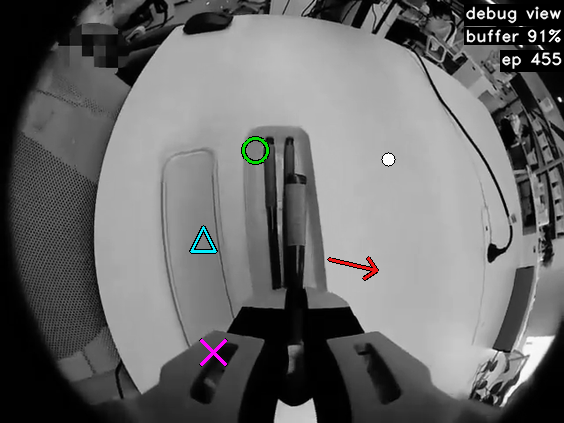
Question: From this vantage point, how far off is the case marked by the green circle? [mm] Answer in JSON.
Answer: {"estimate_mm": 157}

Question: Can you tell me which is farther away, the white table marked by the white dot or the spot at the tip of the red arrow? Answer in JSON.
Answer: {"estimate": "white table marked by the white dot"}

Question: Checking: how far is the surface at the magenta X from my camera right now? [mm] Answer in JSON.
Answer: {"estimate_mm": 46}

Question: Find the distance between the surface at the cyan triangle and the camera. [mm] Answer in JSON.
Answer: {"estimate_mm": 136}

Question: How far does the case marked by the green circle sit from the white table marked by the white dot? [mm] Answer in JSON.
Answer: {"estimate_mm": 140}

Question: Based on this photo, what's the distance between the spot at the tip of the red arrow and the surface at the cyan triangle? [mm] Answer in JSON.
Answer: {"estimate_mm": 153}

